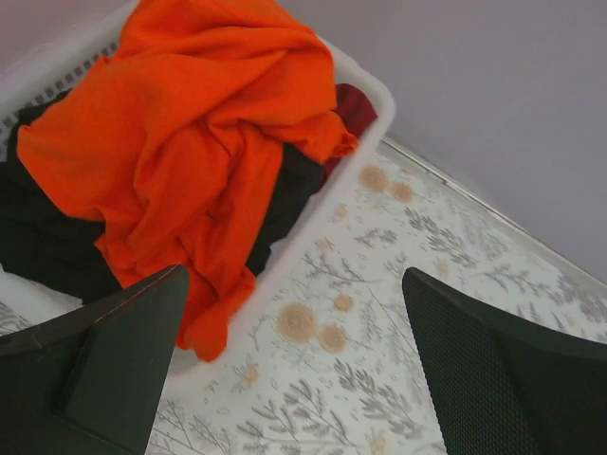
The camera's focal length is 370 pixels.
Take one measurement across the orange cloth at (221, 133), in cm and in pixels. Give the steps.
Real size ≈ 23.1 cm
Edge pixels: (105, 257), (314, 35)
Apparent size = √((314 - 105)² + (257 - 35)²) = 305 px
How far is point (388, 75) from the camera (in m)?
0.437
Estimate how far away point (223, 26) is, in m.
0.283
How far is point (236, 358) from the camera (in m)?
0.348
